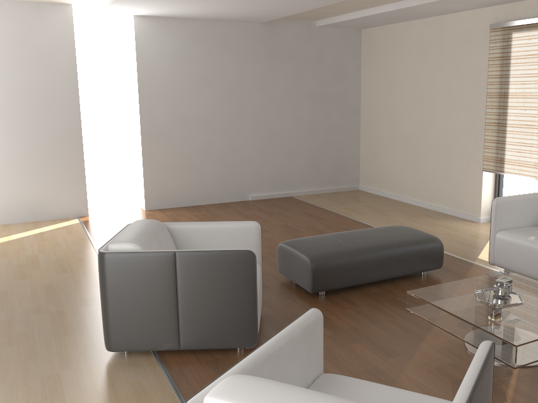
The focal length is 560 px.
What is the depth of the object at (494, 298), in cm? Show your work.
Opposite edges: (475, 293), (523, 301)
Physical size ≈ 30.4 cm
Size in the image = √((523 - 475)² + (301 - 293)²) = 49 px
Distance = focal length × physical size / size in the image = 560 × 30.4 / 49 = 347.4 cm
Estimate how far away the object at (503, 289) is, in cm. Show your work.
Opposite edges: (493, 288), (512, 287)
Physical size ≈ 11.8 cm
Size in the image = √((512 - 493)² + (288 - 287)²) = 19 px
Distance = focal length × physical size / size in the image = 560 × 11.8 / 19 = 347.8 cm
